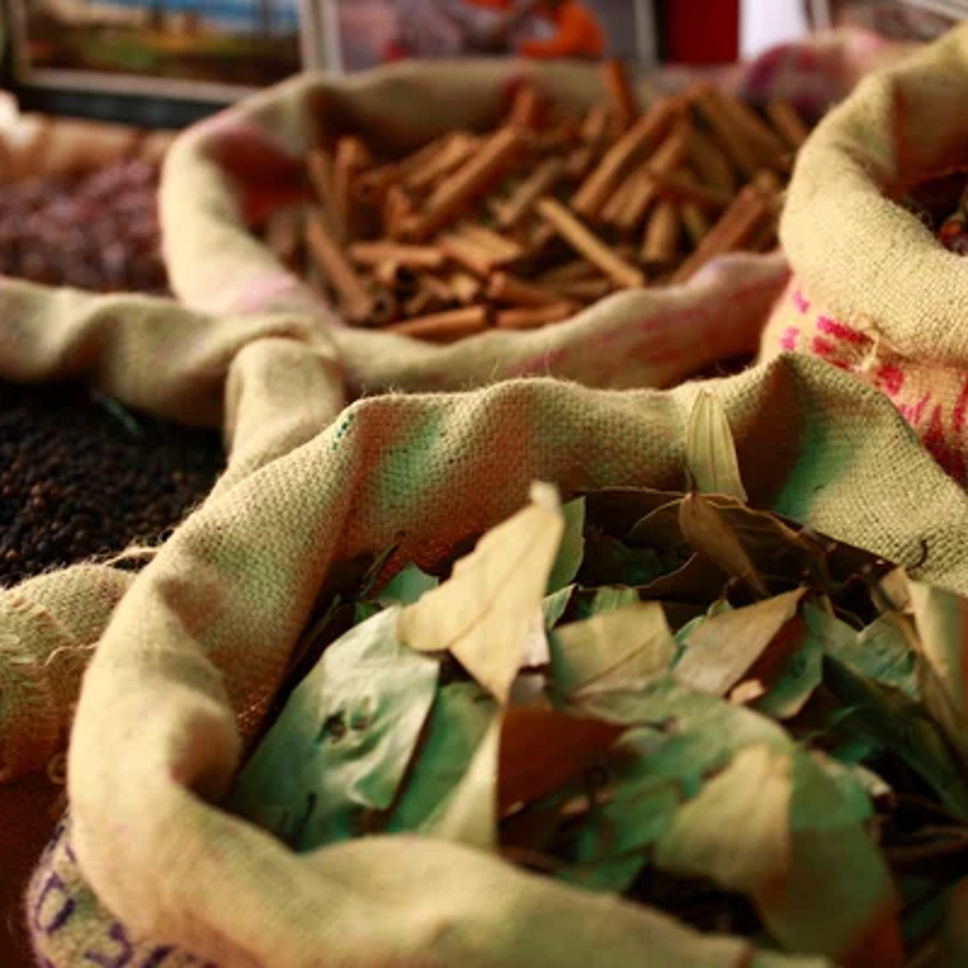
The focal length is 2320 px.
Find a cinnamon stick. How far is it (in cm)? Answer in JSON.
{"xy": [623, 158], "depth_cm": 155.2}
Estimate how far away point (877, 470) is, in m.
1.058
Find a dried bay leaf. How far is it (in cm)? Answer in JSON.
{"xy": [792, 853], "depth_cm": 88.9}
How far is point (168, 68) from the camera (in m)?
1.837
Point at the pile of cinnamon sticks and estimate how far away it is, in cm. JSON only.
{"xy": [540, 211], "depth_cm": 151.8}
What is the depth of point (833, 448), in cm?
107.3
